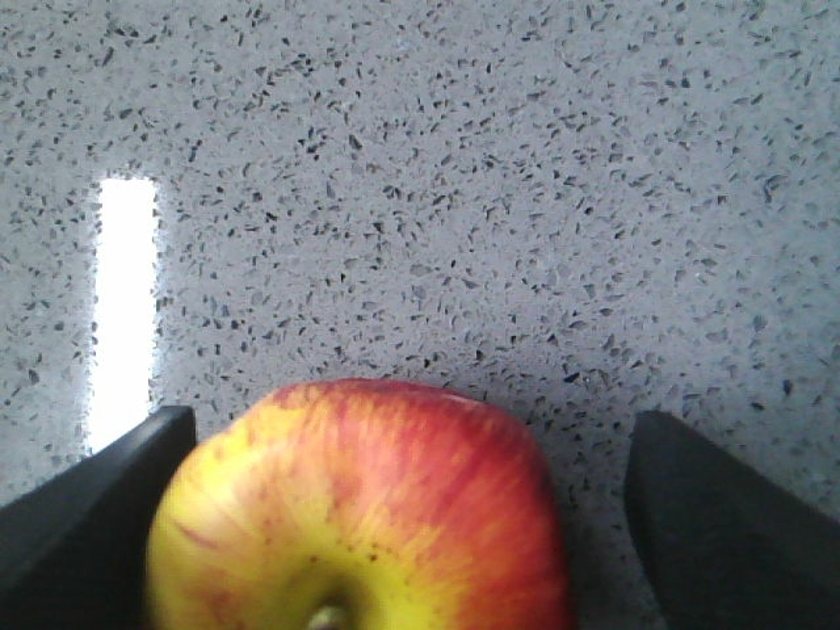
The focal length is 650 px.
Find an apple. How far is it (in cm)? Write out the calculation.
Pixel: (360, 504)
Edges: (160, 504), (555, 504)
Apparent size = 555 - 160 = 395 px
Real size: about 5.5 cm
Distance = focal length * real size / apparent size = 650 * 5.5 / 395 = 9.1 cm
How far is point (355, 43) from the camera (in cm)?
15.9
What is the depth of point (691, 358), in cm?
14.4
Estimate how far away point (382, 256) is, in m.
0.153
